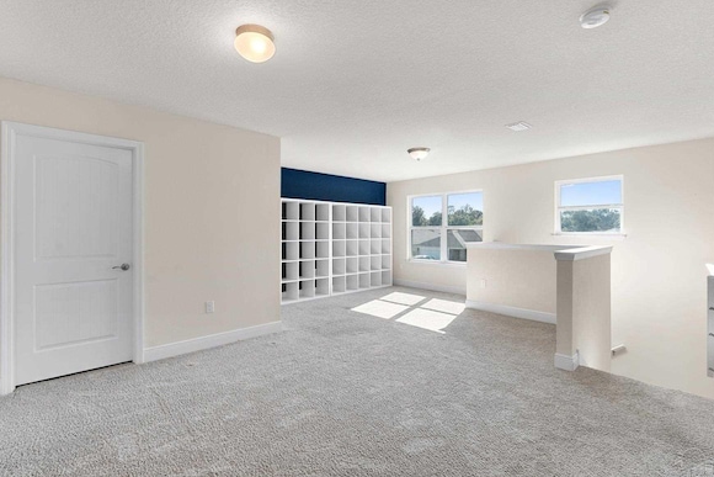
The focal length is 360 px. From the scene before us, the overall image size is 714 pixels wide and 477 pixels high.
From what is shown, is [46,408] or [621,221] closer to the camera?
[46,408]

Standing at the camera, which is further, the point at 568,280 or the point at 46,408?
the point at 568,280

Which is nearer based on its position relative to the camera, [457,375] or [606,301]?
[457,375]

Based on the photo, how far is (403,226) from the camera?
7.83 m

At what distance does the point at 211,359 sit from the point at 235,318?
0.60 meters

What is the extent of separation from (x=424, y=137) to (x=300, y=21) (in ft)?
8.59

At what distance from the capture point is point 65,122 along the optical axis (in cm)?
284

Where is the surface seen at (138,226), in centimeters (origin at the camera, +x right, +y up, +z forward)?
(-196, 11, 319)

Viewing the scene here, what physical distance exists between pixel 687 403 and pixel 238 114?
421 cm

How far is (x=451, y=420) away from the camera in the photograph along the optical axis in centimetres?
228

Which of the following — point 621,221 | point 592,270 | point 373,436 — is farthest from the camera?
point 621,221

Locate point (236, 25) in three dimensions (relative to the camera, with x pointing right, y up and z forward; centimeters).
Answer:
(-67, 118, 195)

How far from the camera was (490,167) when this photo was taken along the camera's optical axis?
6.17 m

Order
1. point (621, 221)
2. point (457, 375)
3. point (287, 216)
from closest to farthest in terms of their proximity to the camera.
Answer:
1. point (457, 375)
2. point (621, 221)
3. point (287, 216)

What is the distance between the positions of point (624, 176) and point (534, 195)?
3.90ft

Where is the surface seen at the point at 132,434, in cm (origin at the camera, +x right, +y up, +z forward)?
(-133, -115, 213)

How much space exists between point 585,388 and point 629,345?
2799 mm

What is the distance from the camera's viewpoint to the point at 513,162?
18.8ft

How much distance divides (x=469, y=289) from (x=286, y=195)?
137 inches

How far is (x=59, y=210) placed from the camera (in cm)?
287

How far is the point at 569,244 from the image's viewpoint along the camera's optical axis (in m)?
5.41

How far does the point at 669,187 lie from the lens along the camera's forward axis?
448 centimetres

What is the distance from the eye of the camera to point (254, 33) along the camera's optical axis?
1.95 metres
